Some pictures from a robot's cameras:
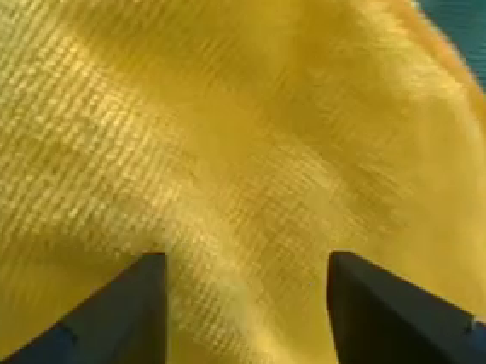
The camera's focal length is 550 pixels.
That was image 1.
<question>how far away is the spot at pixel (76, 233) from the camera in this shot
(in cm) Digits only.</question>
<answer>10.4</answer>
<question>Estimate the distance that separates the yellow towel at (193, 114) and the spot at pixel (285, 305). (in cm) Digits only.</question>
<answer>4.9</answer>
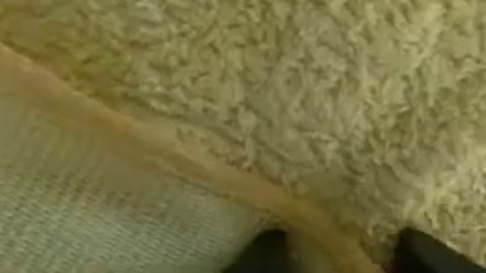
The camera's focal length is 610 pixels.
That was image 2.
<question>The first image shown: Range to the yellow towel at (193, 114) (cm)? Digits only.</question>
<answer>11.3</answer>
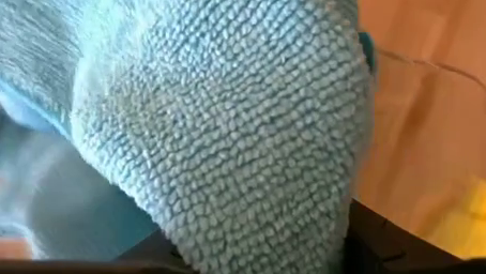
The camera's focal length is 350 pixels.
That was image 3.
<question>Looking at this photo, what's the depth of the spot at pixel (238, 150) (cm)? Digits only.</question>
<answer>6.6</answer>
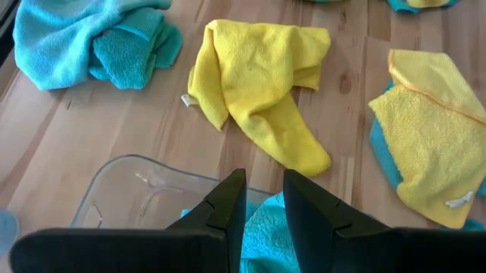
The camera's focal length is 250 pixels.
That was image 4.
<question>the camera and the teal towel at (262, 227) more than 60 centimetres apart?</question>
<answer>No.</answer>
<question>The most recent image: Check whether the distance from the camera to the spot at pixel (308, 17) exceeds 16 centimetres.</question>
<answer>Yes.</answer>
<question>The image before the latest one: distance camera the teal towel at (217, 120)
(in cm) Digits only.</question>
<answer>6.8</answer>
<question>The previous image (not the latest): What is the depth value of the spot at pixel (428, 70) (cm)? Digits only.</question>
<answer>26.6</answer>
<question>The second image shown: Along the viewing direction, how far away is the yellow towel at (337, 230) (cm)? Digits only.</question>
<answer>9.7</answer>
